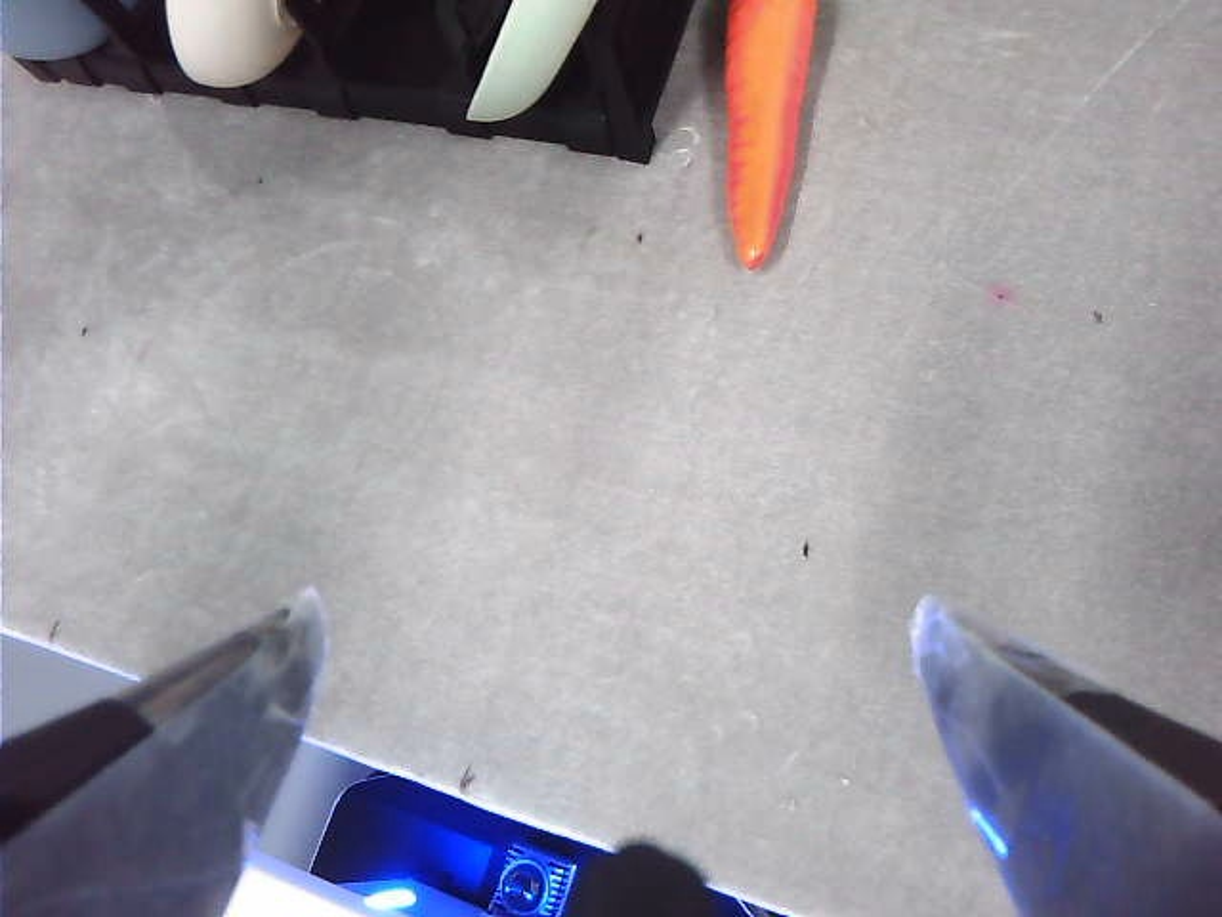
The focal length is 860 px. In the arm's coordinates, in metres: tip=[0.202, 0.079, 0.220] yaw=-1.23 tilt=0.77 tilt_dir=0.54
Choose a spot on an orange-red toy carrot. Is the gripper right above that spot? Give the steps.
Orange-red toy carrot: pixel (770, 37)
Spot straight below the gripper: (726, 728)
Error right in the image ≈ 0.033 m
Error up in the image ≈ 0.284 m
Image right, in the arm's axes = (cos(yaw), sin(yaw)) = (cos(-1.23), sin(-1.23)) = (0.334, -0.942)
Image up, in the arm's axes = (-sin(yaw), cos(yaw)) = (0.942, 0.334)
Move = error right × image right + error up × image up = 0.033 × (0.334, -0.942) + 0.284 × (0.942, 0.334) = (0.279, 0.064) m
Target = tip + move = (0.202, 0.079) + (0.279, 0.064) = (0.481, 0.143) m
Distance to move = √(0.279² + 0.064²) = 0.286 m
Lined up (within 0.02 m)? 0.286 ≥ 0.02, so no
